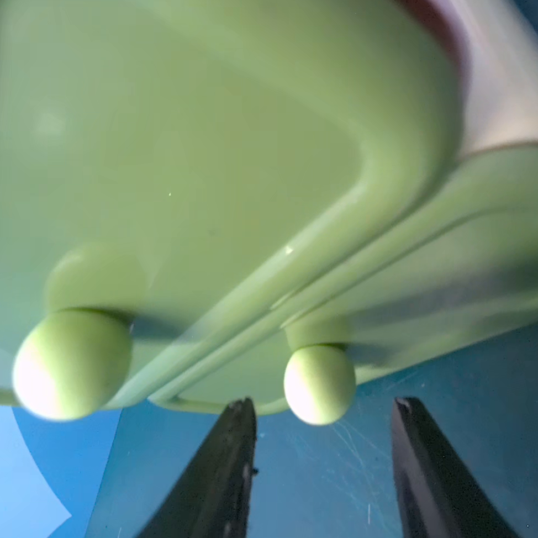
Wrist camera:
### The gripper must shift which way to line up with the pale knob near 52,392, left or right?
Confirmed: left.

